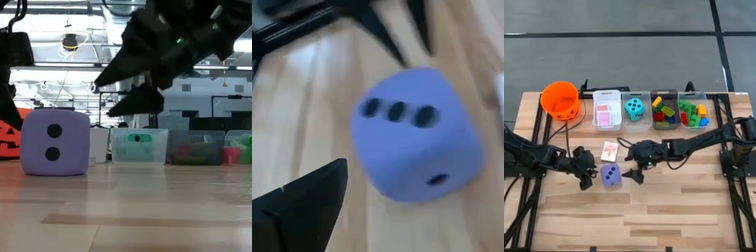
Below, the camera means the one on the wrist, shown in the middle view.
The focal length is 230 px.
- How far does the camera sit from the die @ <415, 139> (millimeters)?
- 142mm
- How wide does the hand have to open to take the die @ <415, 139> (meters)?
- 0.075m
